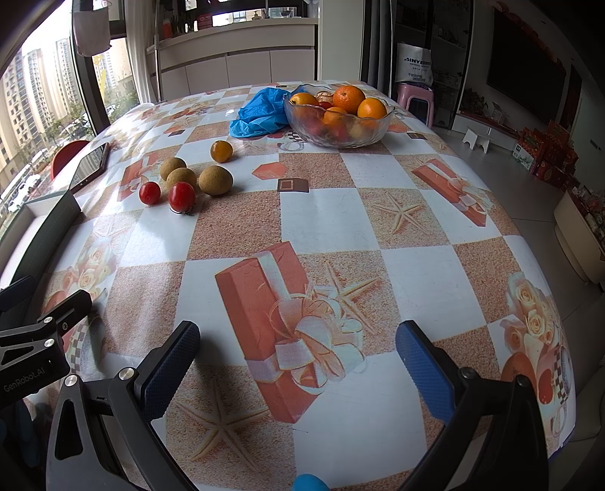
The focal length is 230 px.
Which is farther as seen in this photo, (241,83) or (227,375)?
(241,83)

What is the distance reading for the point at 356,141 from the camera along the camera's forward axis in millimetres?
210

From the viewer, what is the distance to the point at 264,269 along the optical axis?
0.452 feet

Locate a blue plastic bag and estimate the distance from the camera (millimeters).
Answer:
(261, 111), 244 millimeters

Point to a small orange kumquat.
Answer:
(221,150)

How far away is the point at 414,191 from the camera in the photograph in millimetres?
185

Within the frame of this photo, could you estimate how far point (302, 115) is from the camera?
198 mm

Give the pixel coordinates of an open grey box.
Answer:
(52, 223)

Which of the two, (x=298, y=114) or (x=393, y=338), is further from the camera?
(x=298, y=114)

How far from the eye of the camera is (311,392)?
0.10 meters

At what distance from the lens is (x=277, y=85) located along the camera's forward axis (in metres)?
0.46

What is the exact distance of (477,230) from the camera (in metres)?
0.15

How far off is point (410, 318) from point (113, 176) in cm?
36.2

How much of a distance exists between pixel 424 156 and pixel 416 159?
0.02m

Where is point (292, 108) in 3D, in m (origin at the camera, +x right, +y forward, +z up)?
(-0.005, 0.200, 0.152)

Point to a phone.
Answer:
[90,162]

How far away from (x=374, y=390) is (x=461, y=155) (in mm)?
2087

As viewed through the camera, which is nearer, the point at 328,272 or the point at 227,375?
the point at 227,375

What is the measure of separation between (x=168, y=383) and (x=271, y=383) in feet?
0.16

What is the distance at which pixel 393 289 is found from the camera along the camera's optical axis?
128 millimetres

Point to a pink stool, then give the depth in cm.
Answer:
(404,92), 114.9 cm

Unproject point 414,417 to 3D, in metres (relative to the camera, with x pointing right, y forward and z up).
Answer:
(0.058, 0.083, -0.078)
